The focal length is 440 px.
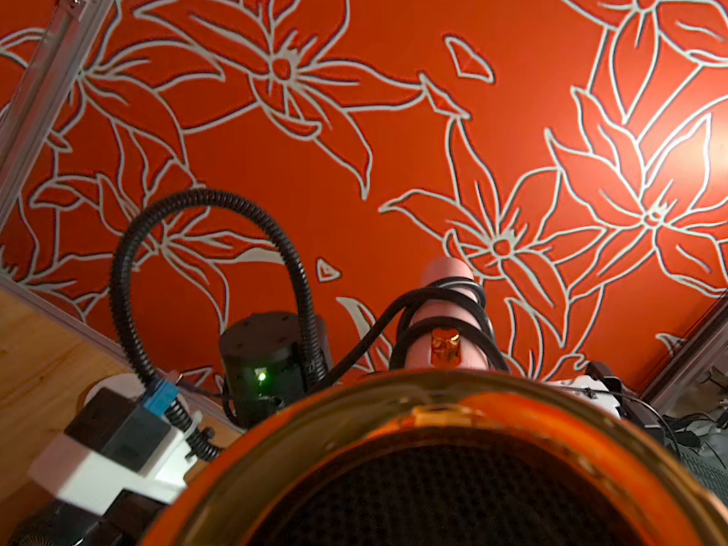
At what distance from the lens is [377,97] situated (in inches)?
25.48

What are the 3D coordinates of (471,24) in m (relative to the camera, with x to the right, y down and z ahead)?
(0.156, -0.329, 0.601)

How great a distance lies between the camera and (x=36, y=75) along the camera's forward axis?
2.212 ft

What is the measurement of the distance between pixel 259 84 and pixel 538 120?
0.410 m

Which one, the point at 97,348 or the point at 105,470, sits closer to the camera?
the point at 105,470

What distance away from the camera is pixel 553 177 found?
0.640m

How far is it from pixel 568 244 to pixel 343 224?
36.3 centimetres

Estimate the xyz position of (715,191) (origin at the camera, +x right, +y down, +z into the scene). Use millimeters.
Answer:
(559, -122, 607)

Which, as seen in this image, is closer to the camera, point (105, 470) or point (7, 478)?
point (105, 470)

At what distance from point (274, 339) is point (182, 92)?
0.496m

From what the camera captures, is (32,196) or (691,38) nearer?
(691,38)

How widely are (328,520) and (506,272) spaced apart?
663 mm

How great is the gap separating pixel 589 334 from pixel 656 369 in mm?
143

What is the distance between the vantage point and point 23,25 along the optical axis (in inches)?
24.40

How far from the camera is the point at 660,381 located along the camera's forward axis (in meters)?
0.691

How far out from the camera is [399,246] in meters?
0.702

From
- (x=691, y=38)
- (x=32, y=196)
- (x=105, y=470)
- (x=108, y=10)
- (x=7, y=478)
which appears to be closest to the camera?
(x=105, y=470)

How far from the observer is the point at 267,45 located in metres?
0.650

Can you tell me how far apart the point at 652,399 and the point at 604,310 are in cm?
17.6

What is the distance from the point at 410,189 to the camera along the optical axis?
676mm

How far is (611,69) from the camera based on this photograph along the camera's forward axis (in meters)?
0.587

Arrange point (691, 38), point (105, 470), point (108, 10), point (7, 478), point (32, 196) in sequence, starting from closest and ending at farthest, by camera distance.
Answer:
point (105, 470) → point (7, 478) → point (691, 38) → point (108, 10) → point (32, 196)

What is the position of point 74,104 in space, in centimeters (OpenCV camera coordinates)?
(-40.0, -22.5, 71.0)
